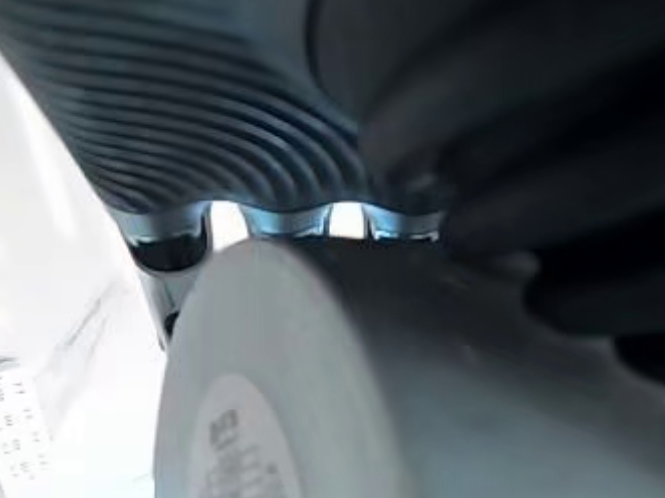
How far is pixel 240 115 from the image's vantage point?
0.083m

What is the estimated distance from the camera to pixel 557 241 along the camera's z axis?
61mm

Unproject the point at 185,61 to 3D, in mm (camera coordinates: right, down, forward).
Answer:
(-17, -22, 76)

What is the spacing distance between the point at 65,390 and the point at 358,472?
0.779 metres

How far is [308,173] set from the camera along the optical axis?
0.305 feet

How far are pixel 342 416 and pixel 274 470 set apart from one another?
0.017 m

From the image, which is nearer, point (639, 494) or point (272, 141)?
point (639, 494)

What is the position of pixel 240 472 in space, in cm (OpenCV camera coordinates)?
(-1.3, 3.1, 8.2)

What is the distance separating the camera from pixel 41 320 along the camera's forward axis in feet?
2.389

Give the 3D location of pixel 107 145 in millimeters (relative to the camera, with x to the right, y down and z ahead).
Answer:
(-32, -14, 91)

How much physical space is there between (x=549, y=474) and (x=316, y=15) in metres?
0.053

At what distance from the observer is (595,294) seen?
60 mm

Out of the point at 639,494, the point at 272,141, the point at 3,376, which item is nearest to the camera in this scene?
the point at 639,494

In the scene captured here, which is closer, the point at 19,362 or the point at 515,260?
the point at 515,260

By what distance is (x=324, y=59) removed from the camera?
7.1cm

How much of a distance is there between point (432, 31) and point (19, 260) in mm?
741

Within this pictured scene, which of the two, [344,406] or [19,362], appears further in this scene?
[19,362]

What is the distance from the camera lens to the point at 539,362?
0.063m

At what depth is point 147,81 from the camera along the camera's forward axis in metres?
0.080

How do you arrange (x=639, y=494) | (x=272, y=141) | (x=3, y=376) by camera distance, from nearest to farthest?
(x=639, y=494) < (x=272, y=141) < (x=3, y=376)

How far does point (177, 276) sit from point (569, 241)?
78 mm

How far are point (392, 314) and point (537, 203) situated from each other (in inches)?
0.71

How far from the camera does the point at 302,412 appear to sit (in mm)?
70
